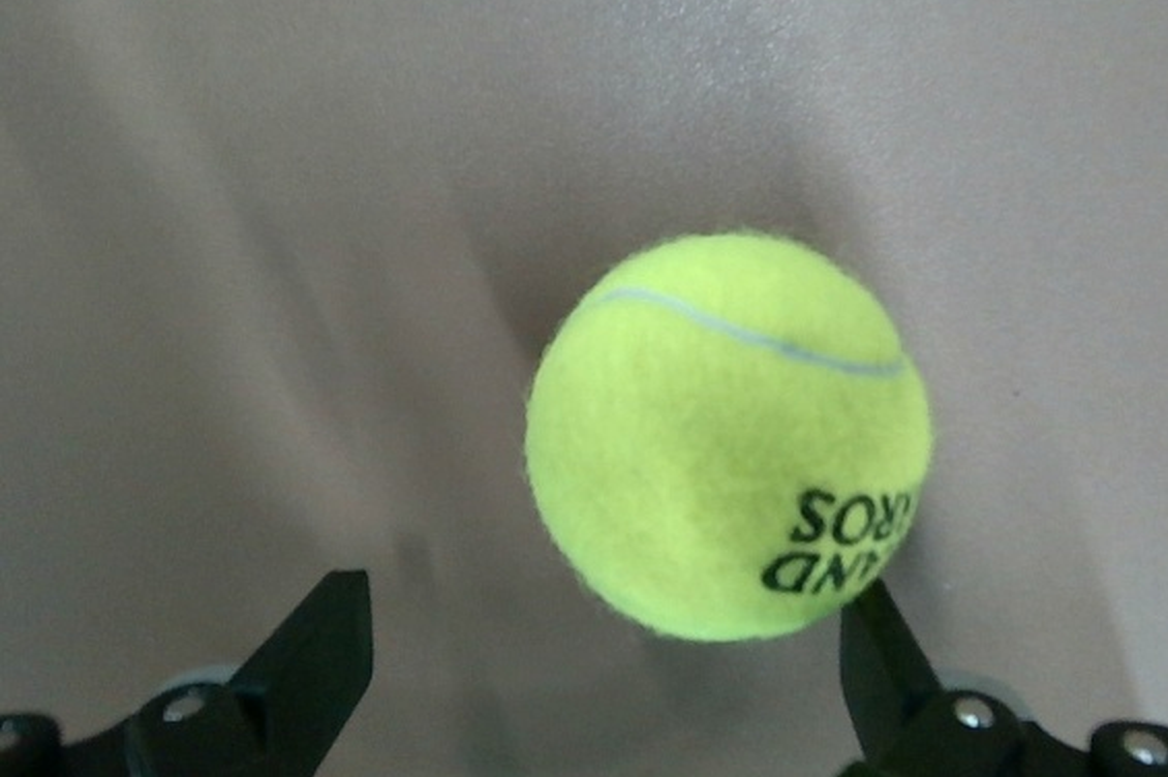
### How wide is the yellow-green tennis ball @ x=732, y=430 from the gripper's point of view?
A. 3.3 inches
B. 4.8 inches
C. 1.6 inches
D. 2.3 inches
D.

